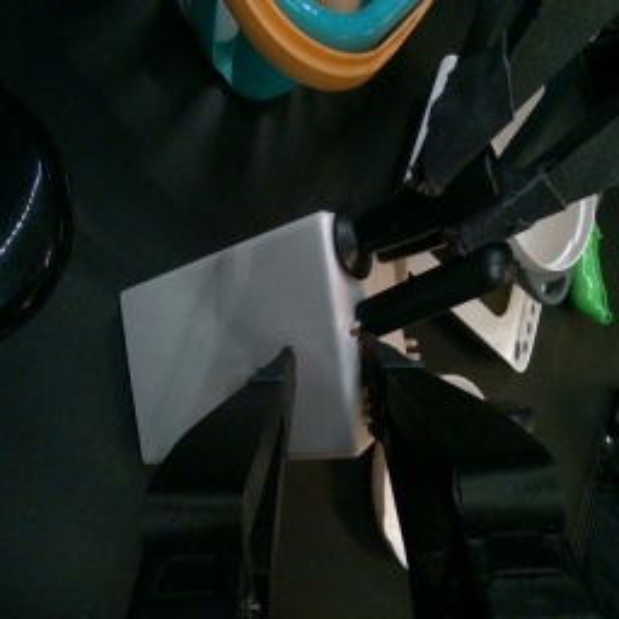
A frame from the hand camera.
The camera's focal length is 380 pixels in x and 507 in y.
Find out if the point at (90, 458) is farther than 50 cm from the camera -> No
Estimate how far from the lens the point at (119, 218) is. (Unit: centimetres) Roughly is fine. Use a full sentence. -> From the viewpoint of this photo, the point at (119, 218) is 22 cm away.
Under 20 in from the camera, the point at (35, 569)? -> Yes
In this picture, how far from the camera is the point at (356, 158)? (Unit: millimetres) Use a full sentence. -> The estimated depth of the point at (356, 158) from the camera is 287 mm.
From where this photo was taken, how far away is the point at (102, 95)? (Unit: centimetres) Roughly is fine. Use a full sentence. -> Looking through the camera, the point at (102, 95) is about 21 cm away.
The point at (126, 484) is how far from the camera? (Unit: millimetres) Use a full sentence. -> From the lens, the point at (126, 484) is about 221 mm away.
